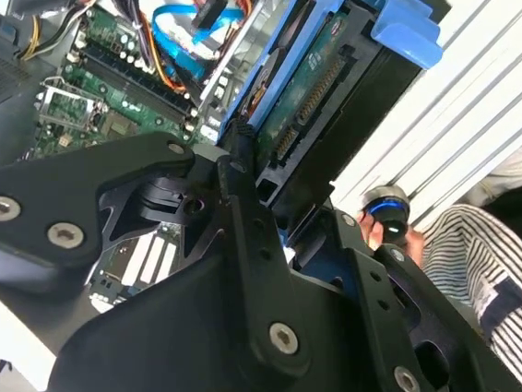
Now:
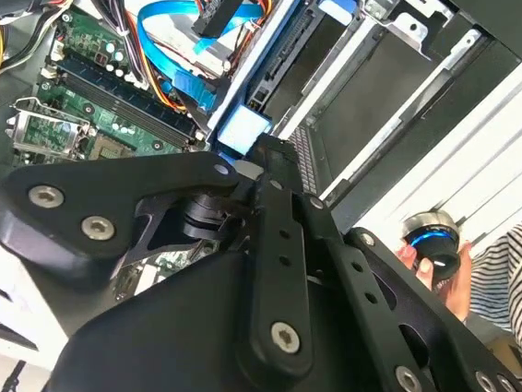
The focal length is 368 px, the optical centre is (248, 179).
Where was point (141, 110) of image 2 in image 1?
[147, 90]
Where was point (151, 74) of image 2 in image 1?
[158, 60]
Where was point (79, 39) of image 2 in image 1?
[99, 31]
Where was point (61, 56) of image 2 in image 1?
[84, 44]
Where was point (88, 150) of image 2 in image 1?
[101, 124]
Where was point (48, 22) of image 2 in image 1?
[74, 16]
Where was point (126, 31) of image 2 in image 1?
[140, 25]
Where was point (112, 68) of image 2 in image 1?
[125, 55]
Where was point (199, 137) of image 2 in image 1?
[194, 114]
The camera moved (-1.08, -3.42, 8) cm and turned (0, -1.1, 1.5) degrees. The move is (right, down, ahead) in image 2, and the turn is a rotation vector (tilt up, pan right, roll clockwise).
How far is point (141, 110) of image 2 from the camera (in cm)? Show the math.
Match in image 1: (147, 90)
Lens distortion: small
Corrected for the turn = (147, 90) rotated by (0, 1.1, -1.5) degrees = (152, 93)
Parallax in y = 93 - 110 = -17 px
Pixels from centre = 93 - 179 = -86 px
Depth = (focal length * move down - pixels from centre * move ahead) / parallax = (368 * (-3.42) - (-86) * 8) / (-17) = (-1258.56 - (-688)) / (-17) = -570.56 / (-17) = 33.6 cm
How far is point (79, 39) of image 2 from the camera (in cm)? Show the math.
Match in image 1: (99, 31)
Lens distortion: small
Corrected for the turn = (99, 31) rotated by (0, 1.1, -1.5) degrees = (103, 36)
Parallax in x = 103 - 79 = 24 px
Pixels from centre = 103 - 248 = -145 px
Depth = (focal length * move right - pixels from centre * move ahead) / parallax = (368 * (-1.08) - (-145) * 8) / 24 = (-397.44 - (-1160)) / 24 = 762.56 / 24 = 31.8 cm
